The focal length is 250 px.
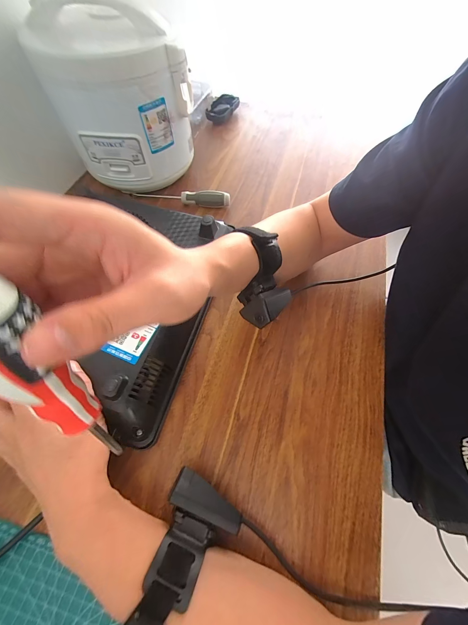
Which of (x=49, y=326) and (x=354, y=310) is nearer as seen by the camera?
(x=49, y=326)

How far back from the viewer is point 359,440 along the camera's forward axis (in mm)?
286

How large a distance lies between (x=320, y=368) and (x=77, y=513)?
27.9cm

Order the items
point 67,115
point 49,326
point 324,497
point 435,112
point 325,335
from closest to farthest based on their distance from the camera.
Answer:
point 49,326, point 435,112, point 324,497, point 325,335, point 67,115

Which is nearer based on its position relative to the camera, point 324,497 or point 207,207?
point 324,497

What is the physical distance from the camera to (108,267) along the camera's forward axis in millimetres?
128

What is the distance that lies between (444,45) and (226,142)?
62.2cm

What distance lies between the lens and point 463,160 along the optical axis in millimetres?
184

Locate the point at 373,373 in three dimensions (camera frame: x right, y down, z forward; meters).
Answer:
(0.184, 0.079, 0.322)

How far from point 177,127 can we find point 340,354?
1.454ft

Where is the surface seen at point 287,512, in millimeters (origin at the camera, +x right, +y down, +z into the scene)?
(56, 206, 259)

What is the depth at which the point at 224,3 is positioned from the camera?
0.324 m

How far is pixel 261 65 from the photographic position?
0.511 meters

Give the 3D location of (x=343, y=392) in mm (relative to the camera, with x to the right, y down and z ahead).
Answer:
(139, 101, 310)

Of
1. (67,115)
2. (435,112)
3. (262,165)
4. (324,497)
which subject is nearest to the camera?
(435,112)

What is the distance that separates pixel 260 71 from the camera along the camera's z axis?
1.750 feet

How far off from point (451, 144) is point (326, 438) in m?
0.303

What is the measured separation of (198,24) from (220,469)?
2.019ft

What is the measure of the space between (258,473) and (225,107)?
747 millimetres

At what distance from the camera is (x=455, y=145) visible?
185 millimetres

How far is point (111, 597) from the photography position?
183 millimetres

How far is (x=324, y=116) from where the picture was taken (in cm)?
62.3

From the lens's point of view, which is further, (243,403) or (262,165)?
(262,165)
